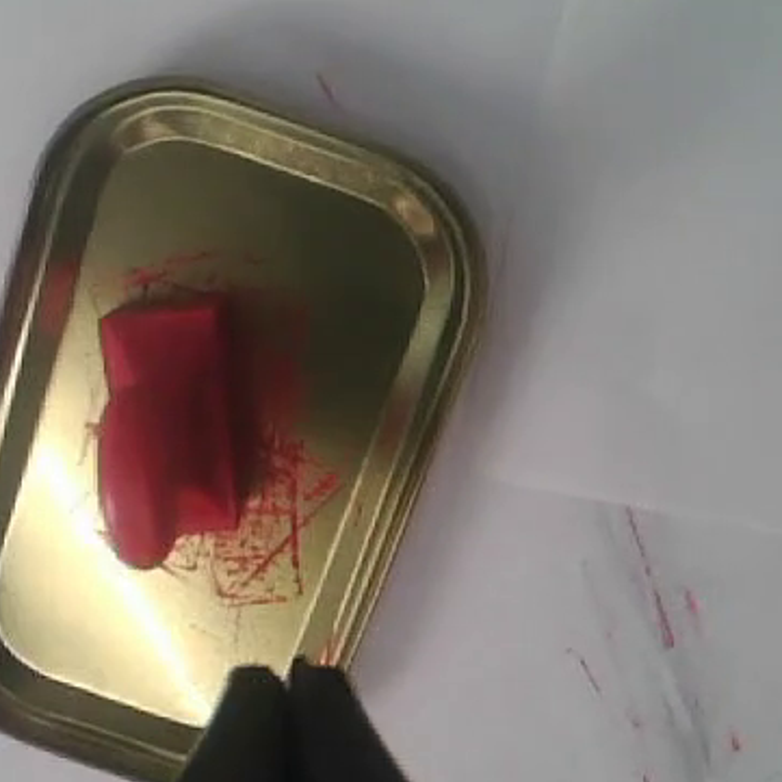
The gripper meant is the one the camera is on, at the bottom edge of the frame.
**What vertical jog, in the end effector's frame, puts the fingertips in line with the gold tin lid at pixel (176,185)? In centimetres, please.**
5.0 centimetres up.

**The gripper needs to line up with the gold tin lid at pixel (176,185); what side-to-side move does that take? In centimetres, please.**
1.9 centimetres to the left.

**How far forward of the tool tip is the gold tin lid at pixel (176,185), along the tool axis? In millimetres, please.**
104 millimetres.

